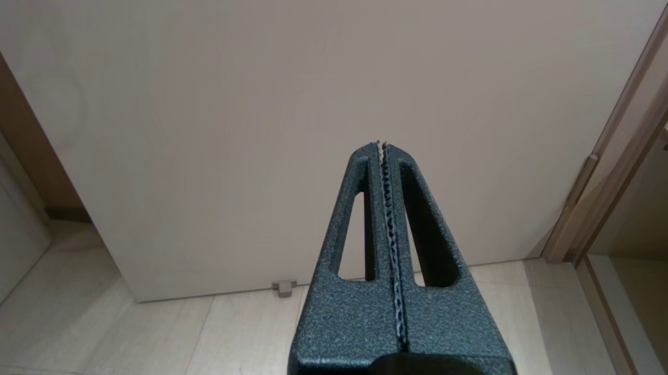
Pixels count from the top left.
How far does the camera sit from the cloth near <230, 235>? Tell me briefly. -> I can't spot any cloth.
In this picture, how far from the camera is the surface at <169, 353>? Answer in a sentence. -> The distance between the lens and the surface at <169, 353> is 30.8 inches.
Point to the pale floor. -> <197, 338>
